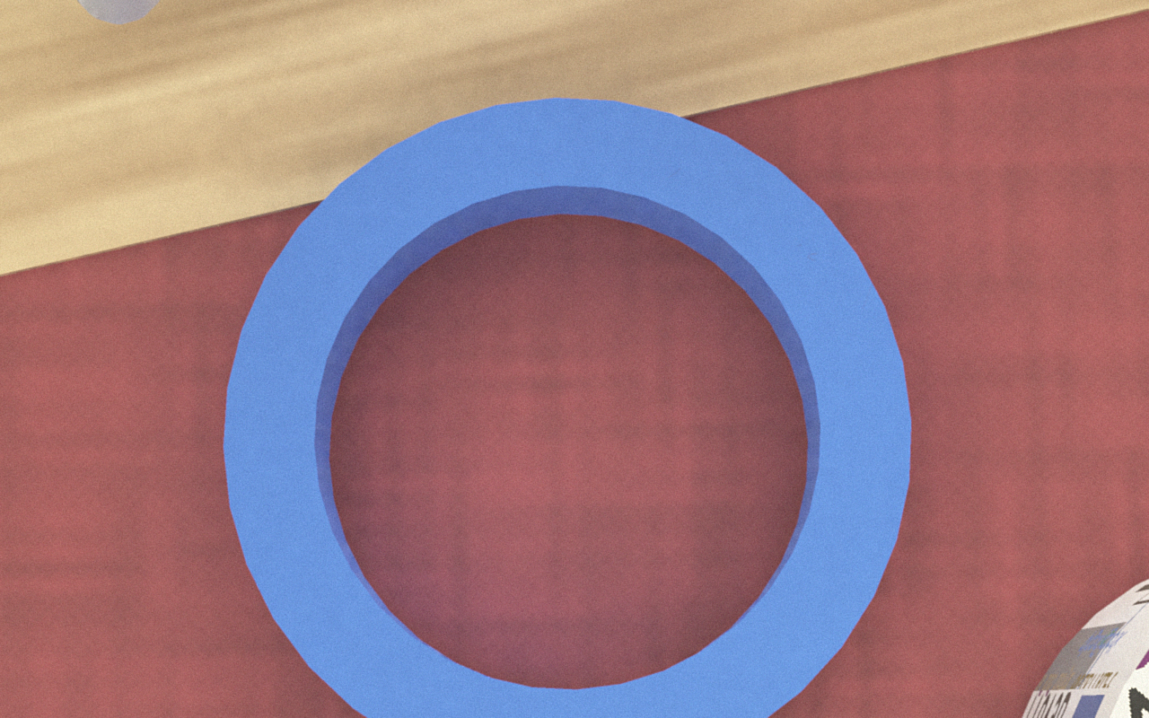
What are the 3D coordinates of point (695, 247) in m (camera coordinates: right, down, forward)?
(0.019, -0.018, 0.438)

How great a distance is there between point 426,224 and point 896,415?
0.08 m

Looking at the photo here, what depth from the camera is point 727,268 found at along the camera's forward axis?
0.44 metres

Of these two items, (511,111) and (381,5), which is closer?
(511,111)

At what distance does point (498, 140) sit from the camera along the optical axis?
1.374 ft

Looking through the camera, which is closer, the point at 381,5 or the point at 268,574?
the point at 268,574

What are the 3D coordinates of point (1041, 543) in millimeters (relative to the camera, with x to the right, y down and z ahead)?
(74, 29, 436)

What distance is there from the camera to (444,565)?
1.431 ft

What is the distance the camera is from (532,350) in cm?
44.1

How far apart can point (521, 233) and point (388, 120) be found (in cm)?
2.8

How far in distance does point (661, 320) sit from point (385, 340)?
0.145 ft

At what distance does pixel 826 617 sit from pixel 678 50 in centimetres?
9.7

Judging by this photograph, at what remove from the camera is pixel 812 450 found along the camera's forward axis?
0.43 m

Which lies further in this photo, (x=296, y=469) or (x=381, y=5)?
(x=381, y=5)

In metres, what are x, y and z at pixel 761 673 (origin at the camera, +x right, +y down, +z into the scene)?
(0.028, 0.047, 0.408)

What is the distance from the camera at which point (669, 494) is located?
0.44 m

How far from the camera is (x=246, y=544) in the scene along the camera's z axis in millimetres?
411

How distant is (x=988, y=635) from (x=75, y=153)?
16.5cm

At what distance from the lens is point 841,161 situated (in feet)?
1.46

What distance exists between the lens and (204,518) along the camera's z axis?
43.7cm

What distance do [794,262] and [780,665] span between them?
61 millimetres
